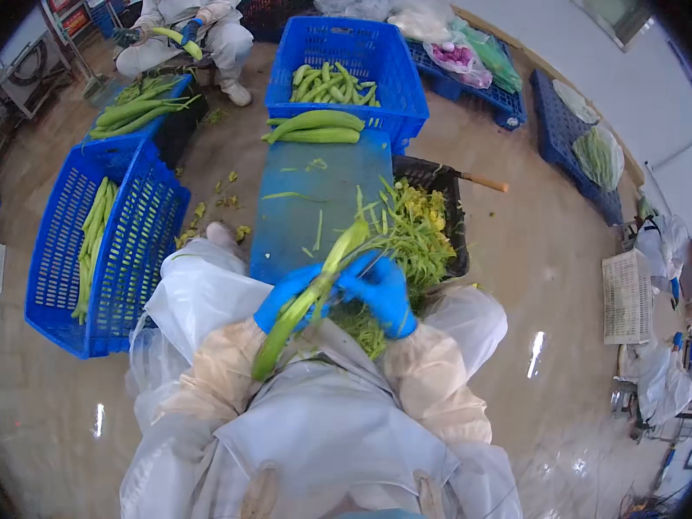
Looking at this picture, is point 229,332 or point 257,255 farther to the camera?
point 257,255

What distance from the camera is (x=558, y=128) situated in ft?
3.92

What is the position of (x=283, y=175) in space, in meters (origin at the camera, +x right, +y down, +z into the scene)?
(-0.159, -0.218, 0.651)

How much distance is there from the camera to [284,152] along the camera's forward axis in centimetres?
65.7

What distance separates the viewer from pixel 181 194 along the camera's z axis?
0.86 metres

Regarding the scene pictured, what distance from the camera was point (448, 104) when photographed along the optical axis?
1.21 metres

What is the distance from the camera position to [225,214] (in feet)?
3.05

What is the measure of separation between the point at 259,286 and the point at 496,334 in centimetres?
48.5

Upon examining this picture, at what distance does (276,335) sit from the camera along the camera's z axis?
0.35m

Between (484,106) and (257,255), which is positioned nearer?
(257,255)

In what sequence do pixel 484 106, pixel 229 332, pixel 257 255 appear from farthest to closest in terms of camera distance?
pixel 484 106
pixel 257 255
pixel 229 332

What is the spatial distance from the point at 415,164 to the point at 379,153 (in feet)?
0.48

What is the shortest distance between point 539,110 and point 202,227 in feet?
6.88

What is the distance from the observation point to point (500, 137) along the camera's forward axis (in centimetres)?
117.7

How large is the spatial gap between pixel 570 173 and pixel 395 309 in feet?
5.63

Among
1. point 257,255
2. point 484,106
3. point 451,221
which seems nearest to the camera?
point 257,255

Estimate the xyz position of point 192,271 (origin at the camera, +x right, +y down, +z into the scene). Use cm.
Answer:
(-25.6, 1.6, 39.3)

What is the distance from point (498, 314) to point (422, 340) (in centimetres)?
24.9

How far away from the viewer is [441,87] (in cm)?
115.0

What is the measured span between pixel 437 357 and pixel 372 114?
0.67 m

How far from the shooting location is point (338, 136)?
26.10 inches

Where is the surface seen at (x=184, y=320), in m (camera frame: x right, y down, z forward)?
(-0.283, 0.104, 0.395)

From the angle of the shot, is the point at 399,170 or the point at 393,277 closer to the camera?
the point at 393,277
